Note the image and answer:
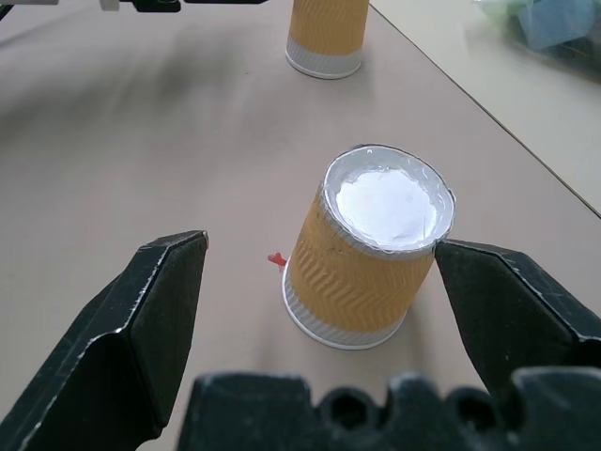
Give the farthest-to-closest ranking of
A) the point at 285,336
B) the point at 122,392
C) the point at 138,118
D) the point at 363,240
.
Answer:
1. the point at 138,118
2. the point at 285,336
3. the point at 363,240
4. the point at 122,392

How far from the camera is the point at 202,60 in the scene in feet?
1.05

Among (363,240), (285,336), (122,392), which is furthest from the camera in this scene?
(285,336)

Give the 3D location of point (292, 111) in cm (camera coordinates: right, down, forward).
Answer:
(-0.2, -9.1, 29.6)

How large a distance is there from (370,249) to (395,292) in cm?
3.0

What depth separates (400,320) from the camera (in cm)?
18.4

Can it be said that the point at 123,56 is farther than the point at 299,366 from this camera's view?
Yes

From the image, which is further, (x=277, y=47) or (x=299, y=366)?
(x=277, y=47)

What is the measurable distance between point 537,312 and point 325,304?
0.355 feet

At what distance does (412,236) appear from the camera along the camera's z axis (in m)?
0.14

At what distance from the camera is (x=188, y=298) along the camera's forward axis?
8.5 cm

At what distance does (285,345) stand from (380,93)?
23.7 cm

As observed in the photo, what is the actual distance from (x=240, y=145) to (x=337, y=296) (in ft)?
0.50

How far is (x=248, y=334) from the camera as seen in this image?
18.7cm

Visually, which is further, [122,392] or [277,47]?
[277,47]

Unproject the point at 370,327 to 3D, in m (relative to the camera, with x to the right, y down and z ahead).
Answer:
(0.034, 0.047, 0.170)

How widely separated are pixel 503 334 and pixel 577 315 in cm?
1.5

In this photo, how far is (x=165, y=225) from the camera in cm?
22.0

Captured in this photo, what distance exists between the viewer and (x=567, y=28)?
349mm

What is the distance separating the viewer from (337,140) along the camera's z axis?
0.923ft

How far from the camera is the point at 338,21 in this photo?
281mm

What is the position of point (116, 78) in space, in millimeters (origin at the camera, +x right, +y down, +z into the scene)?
(-145, -119, 298)

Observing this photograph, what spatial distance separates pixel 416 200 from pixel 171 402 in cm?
11.4
